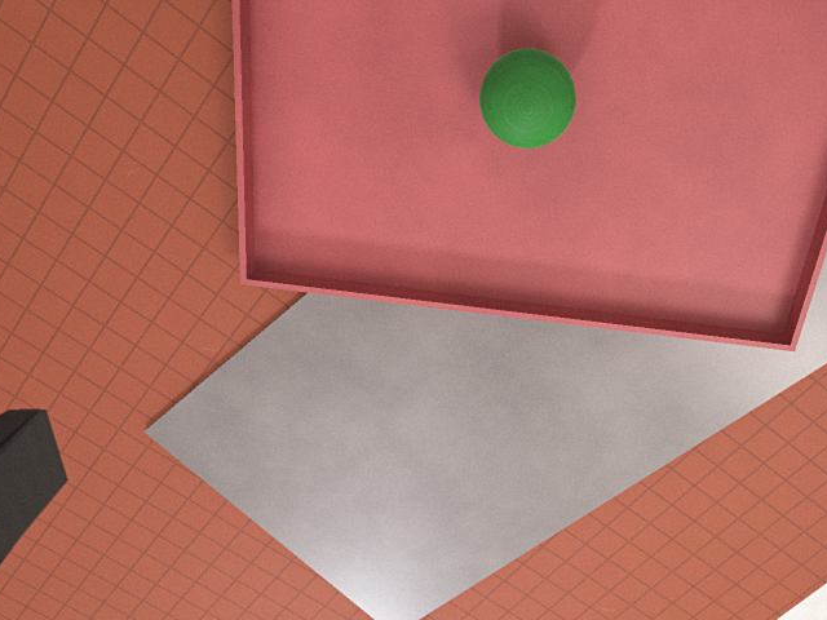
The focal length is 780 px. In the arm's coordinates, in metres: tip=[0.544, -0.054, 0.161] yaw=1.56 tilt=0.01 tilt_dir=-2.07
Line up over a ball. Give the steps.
Ball: pixel (527, 98)
Spot straight below the gripper: (517, 88)
Offset right in the picture ≈ 0.004 m
Offset up in the picture ≈ -0.004 m
Picture right, in the arm's axes = (cos(yaw), sin(yaw)) = (cos(1.56), sin(1.56)) = (0.011, 1.000)
Picture up, in the arm's axes = (-sin(yaw), cos(yaw)) = (-1.000, 0.011)
Move = offset right * picture right + offset up * picture up = 0.004 * (0.011, 1.000) + (-0.004) * (-1.000, 0.011) = (0.004, 0.004) m
Target = tip + move = (0.544, -0.054) + (0.004, 0.004) = (0.548, -0.050) m
Length of the move = sqrt(0.004^2 + 0.004^2) = 0.006 m
Lined up before moving (within 0.02 m)? 0.006 < 0.02, so yes
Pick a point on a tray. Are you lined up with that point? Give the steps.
Tray: pixel (583, 221)
Spot straight below the gripper: (517, 88)
Offset right in the picture ≈ 0.032 m
Offset up in the picture ≈ -0.070 m
Picture right, in the arm's axes = (cos(yaw), sin(yaw)) = (cos(1.56), sin(1.56)) = (0.011, 1.000)
Picture up, in the arm's axes = (-sin(yaw), cos(yaw)) = (-1.000, 0.011)
Move = offset right * picture right + offset up * picture up = 0.032 * (0.011, 1.000) + (-0.070) * (-1.000, 0.011) = (0.070, 0.031) m
Target = tip + move = (0.544, -0.054) + (0.070, 0.031) = (0.614, -0.023) m
Length of the move = sqrt(0.070^2 + 0.031^2) = 0.077 m
Lined up (within 0.02 m)? 0.077 >= 0.02, so no
